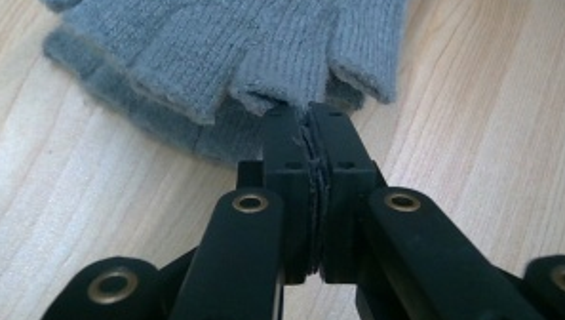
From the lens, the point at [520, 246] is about 15 cm away.
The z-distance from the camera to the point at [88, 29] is 11 cm.
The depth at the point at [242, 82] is 11 cm.
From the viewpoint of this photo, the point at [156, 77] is 11 cm away.
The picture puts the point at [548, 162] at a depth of 17 cm.
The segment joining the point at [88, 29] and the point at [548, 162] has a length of 17 cm.
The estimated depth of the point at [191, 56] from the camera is 11 cm.
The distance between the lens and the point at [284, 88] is 11 cm.
